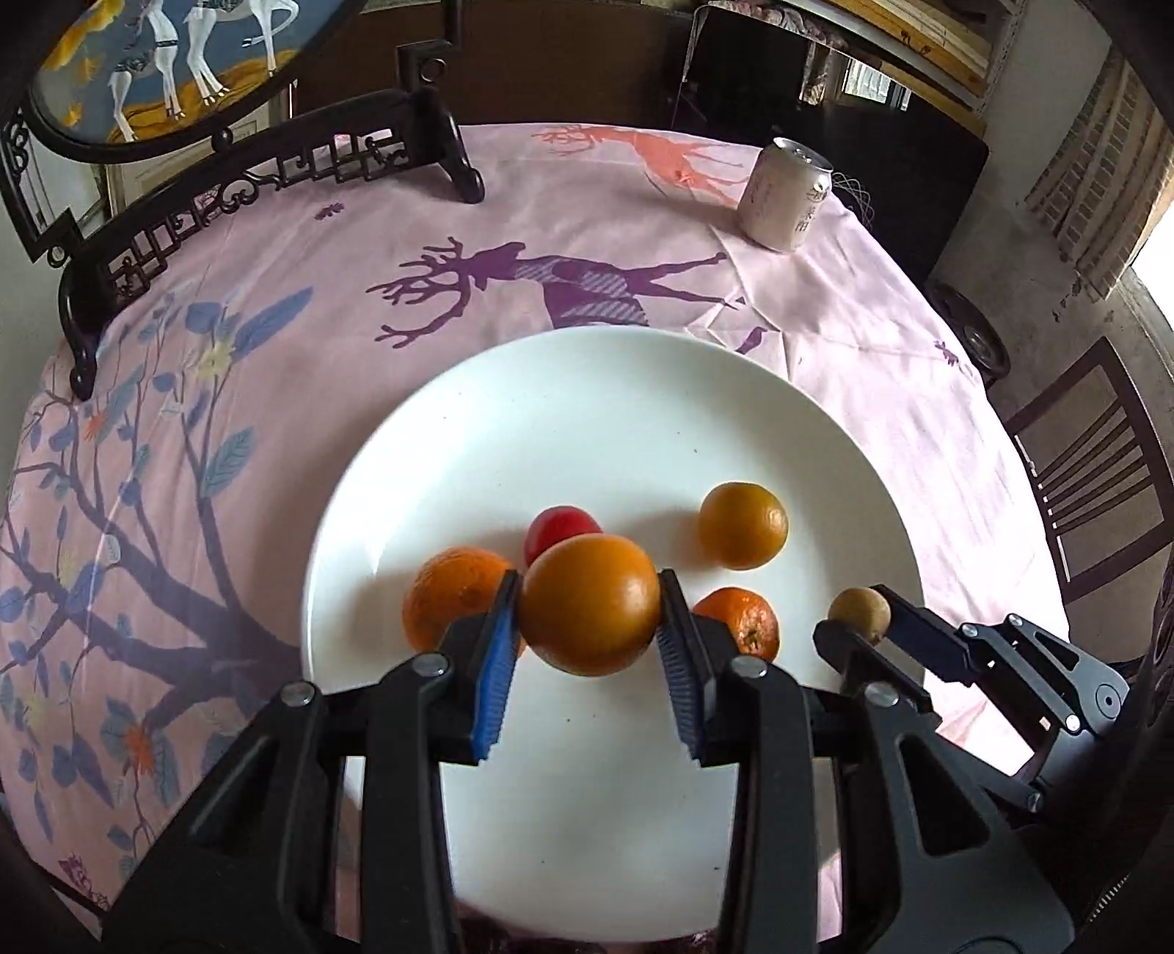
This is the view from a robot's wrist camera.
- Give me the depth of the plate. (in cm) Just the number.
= 12.7
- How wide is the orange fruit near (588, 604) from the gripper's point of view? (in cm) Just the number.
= 3.4
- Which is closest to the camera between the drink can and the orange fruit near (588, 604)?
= orange fruit
